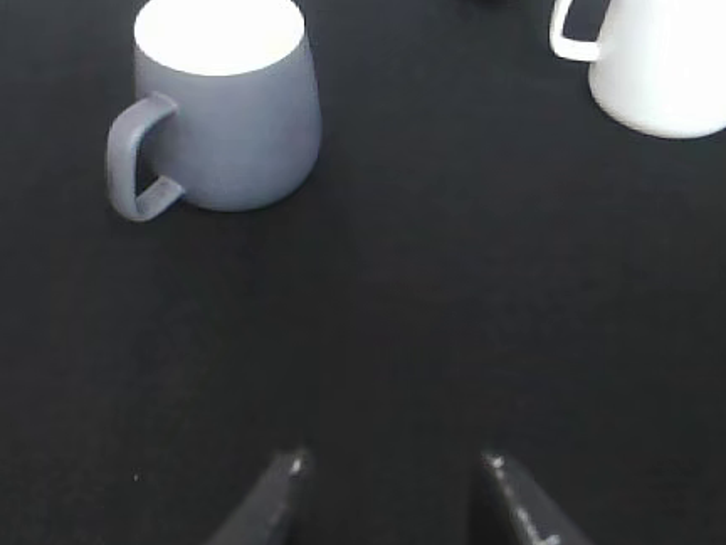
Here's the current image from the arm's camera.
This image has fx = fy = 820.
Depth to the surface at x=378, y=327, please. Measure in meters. 0.349 m
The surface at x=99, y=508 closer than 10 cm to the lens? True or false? false
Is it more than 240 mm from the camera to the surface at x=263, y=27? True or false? true
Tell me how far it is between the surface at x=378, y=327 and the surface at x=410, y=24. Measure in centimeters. 24.6 cm
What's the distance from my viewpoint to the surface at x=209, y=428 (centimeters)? 31.2 cm
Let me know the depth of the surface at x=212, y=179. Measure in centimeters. 37.7 cm
